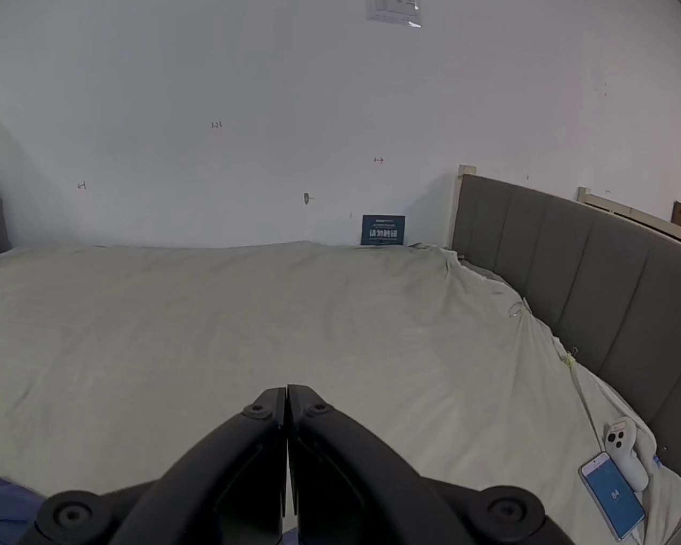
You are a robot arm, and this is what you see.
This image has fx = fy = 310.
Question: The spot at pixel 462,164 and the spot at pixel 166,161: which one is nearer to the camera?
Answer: The spot at pixel 166,161.

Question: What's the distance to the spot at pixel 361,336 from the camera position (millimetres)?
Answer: 612 millimetres.

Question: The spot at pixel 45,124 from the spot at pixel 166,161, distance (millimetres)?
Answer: 691 millimetres.

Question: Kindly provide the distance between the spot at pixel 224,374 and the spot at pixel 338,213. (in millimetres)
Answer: 829 millimetres.

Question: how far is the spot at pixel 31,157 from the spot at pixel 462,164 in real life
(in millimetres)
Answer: 1956 millimetres.

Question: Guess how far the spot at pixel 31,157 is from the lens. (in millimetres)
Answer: 827 millimetres.

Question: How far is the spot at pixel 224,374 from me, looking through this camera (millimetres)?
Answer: 474 millimetres.

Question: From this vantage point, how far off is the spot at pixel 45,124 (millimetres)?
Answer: 790 millimetres.

